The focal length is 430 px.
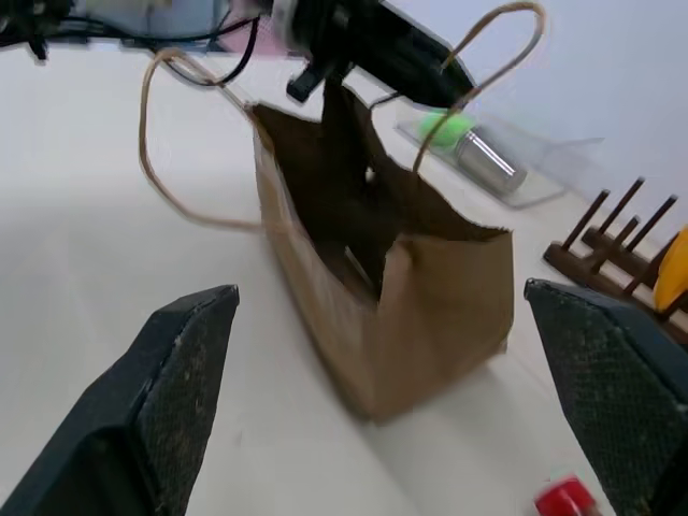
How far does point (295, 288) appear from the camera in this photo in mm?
300

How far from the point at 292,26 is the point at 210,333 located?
21.5 centimetres

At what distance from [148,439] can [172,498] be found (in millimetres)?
14

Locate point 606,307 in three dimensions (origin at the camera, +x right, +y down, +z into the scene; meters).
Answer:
(0.048, 0.009, 0.075)

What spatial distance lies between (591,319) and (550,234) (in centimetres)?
51.0

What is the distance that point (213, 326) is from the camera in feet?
0.276

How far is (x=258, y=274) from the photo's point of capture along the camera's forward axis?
33.8 cm

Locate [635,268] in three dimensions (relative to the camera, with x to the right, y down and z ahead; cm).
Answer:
(35.0, 1.3, 49.1)

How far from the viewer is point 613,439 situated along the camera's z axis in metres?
0.071

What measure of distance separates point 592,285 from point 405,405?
11.78 inches

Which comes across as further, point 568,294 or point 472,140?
point 472,140

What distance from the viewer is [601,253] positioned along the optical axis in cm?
50.7

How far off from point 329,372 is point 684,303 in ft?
1.150

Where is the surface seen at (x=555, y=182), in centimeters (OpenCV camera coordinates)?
(33.9, -11.7, 65.6)

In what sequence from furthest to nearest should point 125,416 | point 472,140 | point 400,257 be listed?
point 472,140 → point 400,257 → point 125,416

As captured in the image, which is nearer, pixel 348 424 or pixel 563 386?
pixel 563 386

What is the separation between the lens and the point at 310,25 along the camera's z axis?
0.236 m

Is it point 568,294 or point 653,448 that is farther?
point 568,294

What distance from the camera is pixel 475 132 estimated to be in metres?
0.581

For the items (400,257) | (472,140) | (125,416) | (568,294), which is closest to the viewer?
(125,416)

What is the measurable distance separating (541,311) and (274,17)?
0.743 feet

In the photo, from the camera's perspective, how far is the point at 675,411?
58 millimetres

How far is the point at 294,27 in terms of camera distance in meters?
0.239
